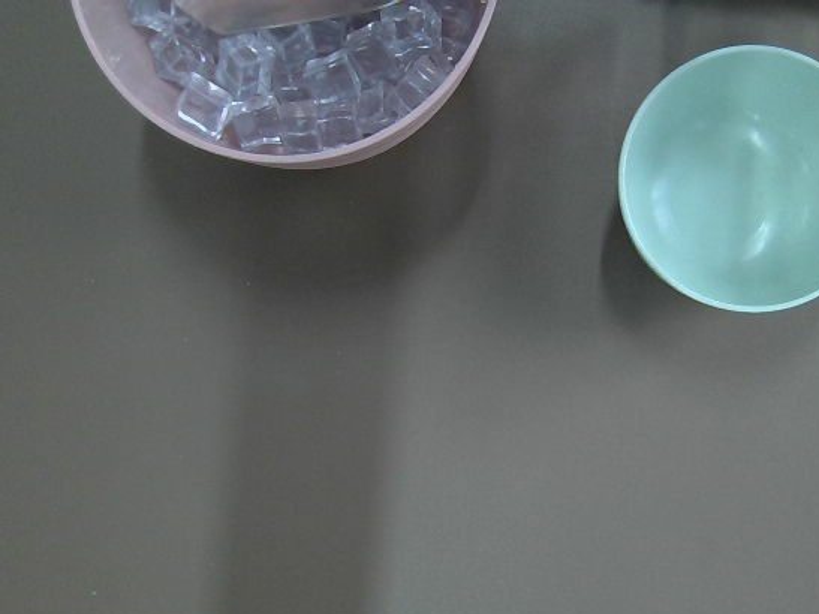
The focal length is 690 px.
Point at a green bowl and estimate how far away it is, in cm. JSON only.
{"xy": [753, 168], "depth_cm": 39.8}
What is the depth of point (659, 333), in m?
0.407
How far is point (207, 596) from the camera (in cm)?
40.5
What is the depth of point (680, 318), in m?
0.407
